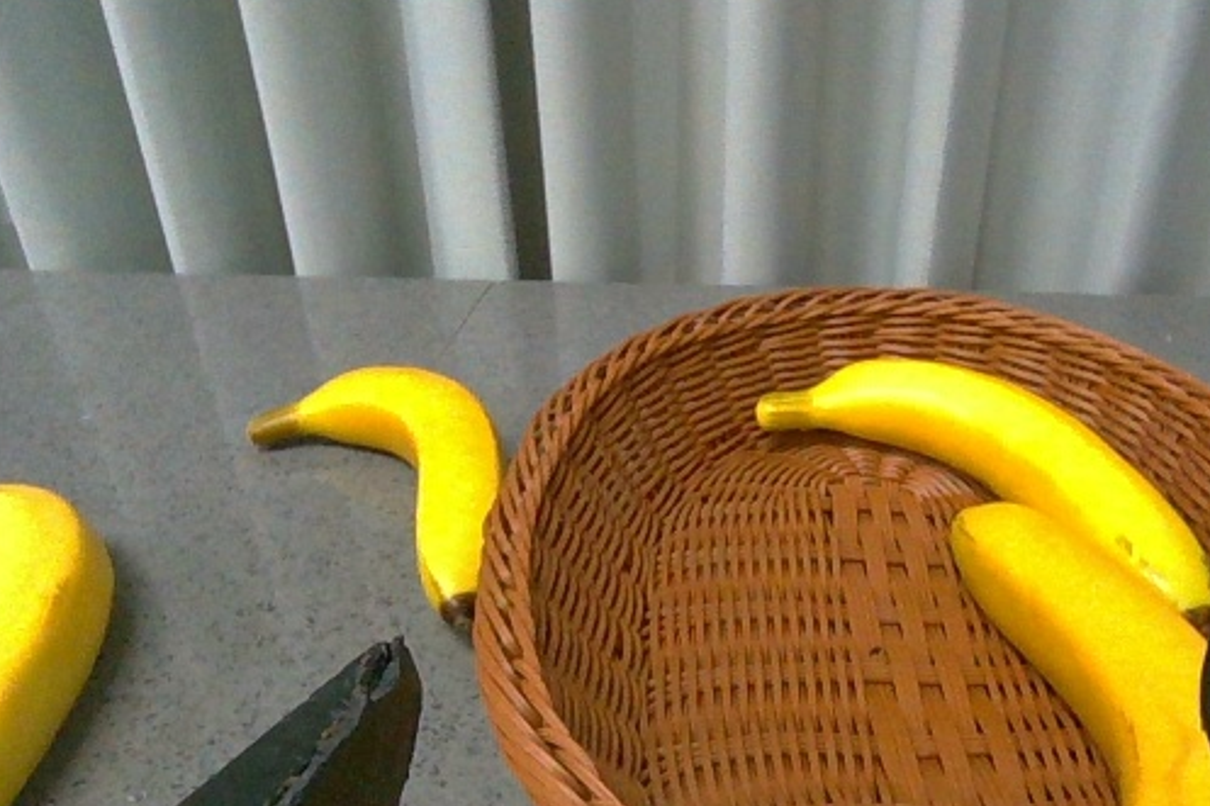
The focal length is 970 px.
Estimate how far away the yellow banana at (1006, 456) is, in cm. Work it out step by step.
Physical size ~ 15.8 cm
Edge pixels: (827, 378), (1197, 540)
Size in pixels = sqrt((1197 - 827)**2 + (540 - 378)**2) = 404 px
Depth = focal length * physical size / size in pixels = 970 * 15.8 / 404 = 37.9 cm
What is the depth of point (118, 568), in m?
0.369
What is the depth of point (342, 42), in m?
0.603
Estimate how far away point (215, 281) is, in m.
0.632
